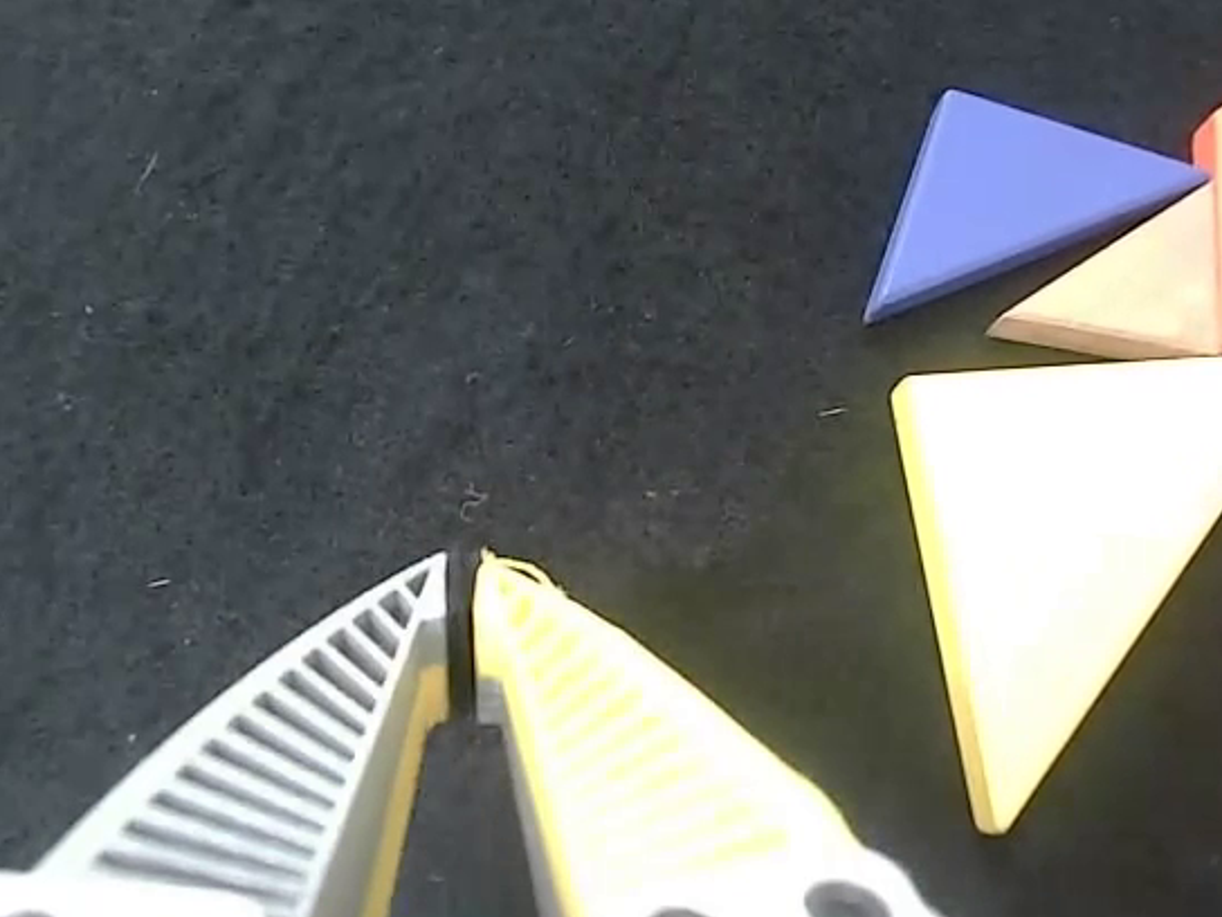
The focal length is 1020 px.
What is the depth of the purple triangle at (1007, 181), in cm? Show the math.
Physical size ≈ 3.0 cm
Edges: (974, 94), (1037, 258)
Size in the image = sqrt((1037 - 974)^2 + (258 - 94)^2) = 176 px
Distance = focal length * physical size / size in the image = 1020 * 3.0 / 176 = 17.4 cm
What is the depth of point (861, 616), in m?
0.155
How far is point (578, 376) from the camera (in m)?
0.169
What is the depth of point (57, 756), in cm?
14.9
